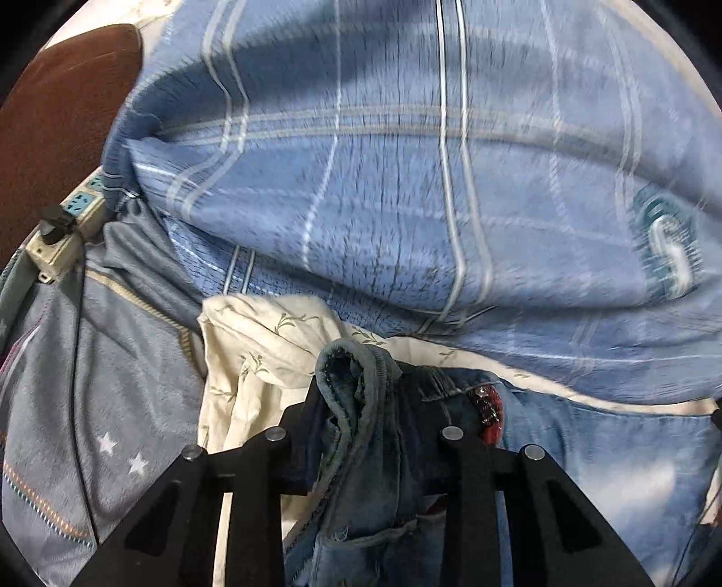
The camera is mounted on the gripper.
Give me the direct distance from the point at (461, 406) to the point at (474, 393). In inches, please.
Around 0.4 inches.

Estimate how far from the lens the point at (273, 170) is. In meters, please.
Around 0.135 meters.

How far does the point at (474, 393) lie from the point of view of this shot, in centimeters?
Around 13.2 centimeters.

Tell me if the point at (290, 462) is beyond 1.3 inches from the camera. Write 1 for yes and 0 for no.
1

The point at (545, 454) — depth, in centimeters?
Around 6.2 centimeters.

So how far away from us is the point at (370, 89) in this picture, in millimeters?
Around 141 millimeters.

